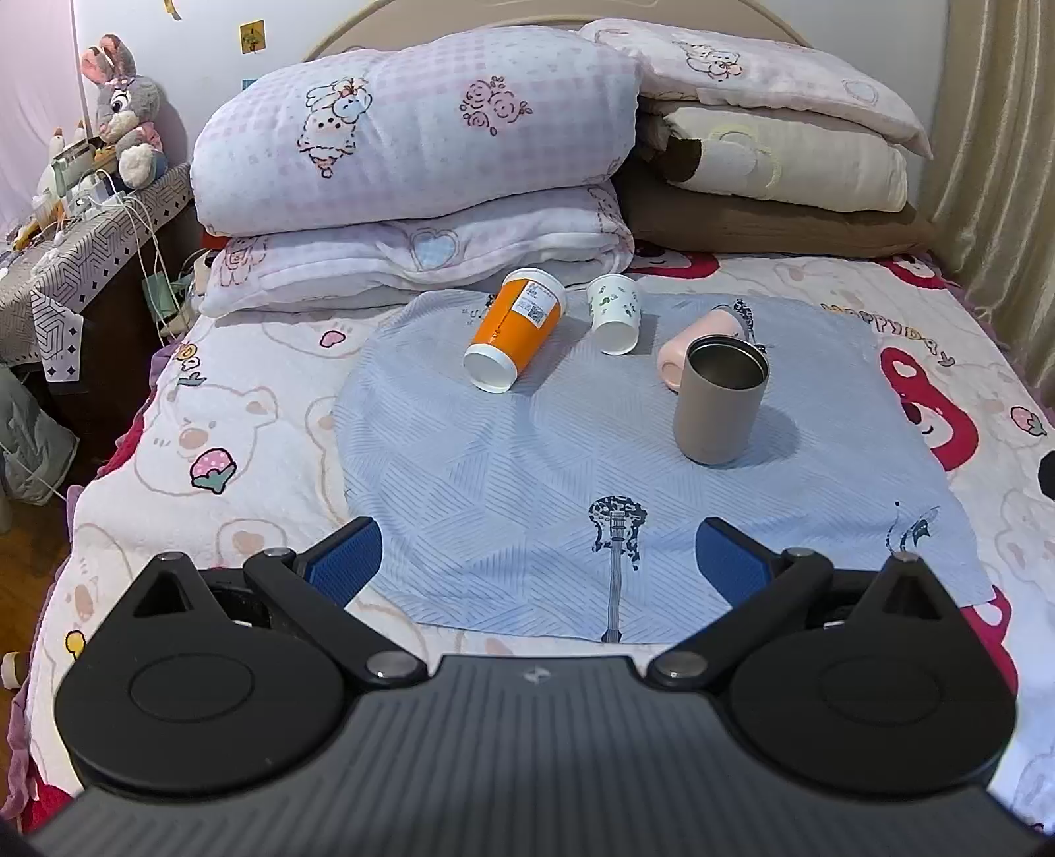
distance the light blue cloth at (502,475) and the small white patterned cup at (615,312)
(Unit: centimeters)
Approx. 23.2 cm
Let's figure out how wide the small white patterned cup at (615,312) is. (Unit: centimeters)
Approx. 6.0 cm
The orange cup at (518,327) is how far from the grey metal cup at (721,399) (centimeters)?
Approx. 23.2 cm
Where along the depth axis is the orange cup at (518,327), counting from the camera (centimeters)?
Approx. 52.6 cm
